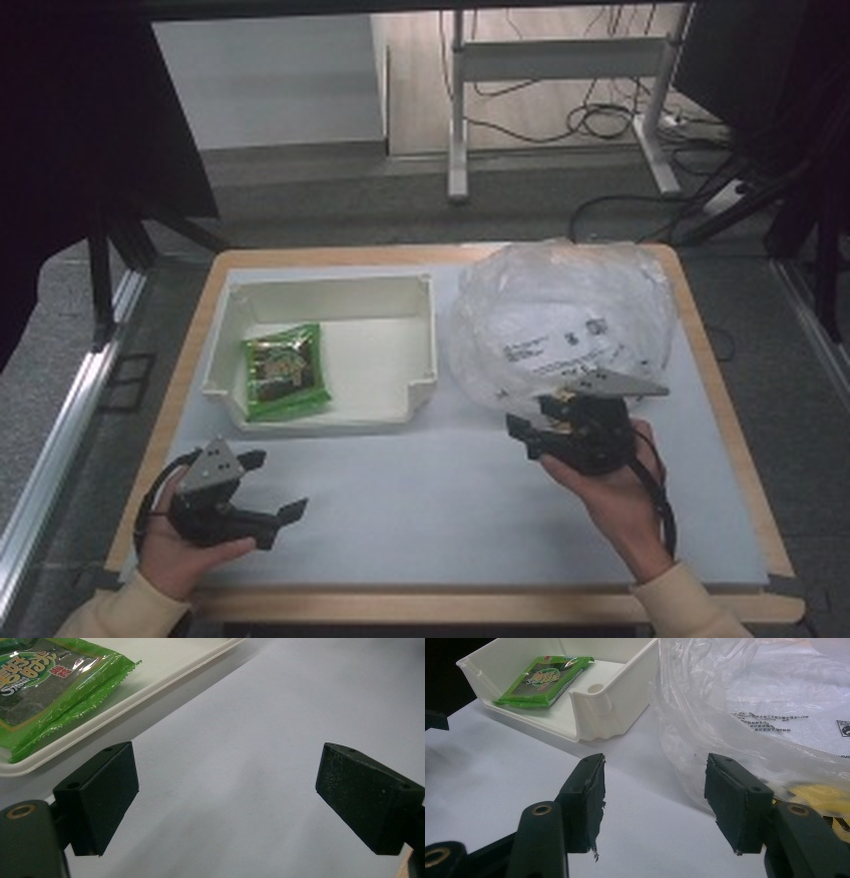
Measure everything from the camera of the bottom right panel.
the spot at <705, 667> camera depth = 188 mm
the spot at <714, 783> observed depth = 90 mm
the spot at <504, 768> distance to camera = 278 mm
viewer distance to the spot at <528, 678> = 377 mm
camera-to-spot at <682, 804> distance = 202 mm
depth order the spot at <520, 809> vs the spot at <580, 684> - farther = the spot at <580, 684>
